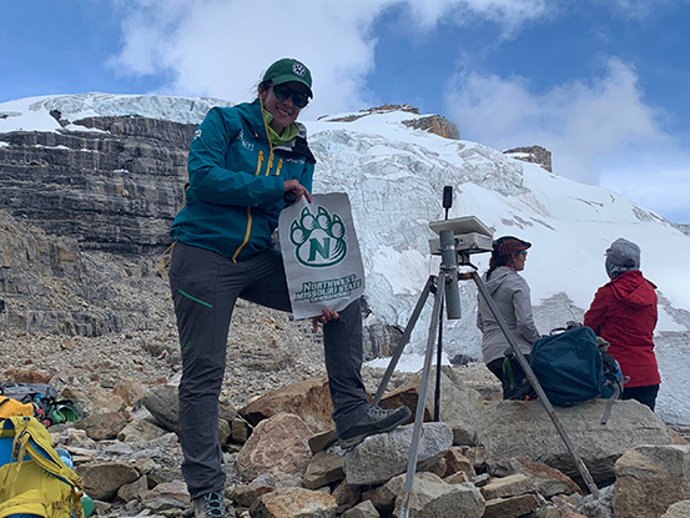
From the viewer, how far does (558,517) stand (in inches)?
113

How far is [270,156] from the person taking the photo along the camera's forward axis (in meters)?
3.11

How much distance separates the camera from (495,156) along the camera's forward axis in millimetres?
38562

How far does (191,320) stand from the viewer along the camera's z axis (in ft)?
9.35

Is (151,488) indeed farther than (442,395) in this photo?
No

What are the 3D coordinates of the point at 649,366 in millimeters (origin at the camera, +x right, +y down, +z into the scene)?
(2193, 774, 4679)

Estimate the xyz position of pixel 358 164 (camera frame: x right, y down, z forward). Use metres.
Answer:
(0.68, -4.74, 32.57)

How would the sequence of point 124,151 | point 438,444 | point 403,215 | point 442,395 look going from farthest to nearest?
point 124,151
point 403,215
point 442,395
point 438,444

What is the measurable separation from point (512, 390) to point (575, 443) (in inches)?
22.6

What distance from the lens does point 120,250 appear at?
31667 mm

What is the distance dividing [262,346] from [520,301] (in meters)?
11.3

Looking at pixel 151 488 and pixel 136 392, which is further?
pixel 136 392

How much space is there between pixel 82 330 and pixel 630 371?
1828 cm

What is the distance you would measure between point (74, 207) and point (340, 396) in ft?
103

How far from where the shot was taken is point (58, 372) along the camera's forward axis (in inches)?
418

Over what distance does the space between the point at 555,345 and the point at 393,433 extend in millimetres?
1495

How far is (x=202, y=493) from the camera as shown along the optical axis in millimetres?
2816

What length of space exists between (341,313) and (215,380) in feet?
2.30

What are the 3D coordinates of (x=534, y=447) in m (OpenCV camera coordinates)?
(1.13, 1.12, 3.85)

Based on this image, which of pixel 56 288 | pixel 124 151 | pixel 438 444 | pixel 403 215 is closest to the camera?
pixel 438 444

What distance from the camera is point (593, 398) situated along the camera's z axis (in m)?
4.10

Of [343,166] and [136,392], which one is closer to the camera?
[136,392]

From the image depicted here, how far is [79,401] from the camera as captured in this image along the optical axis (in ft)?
18.0
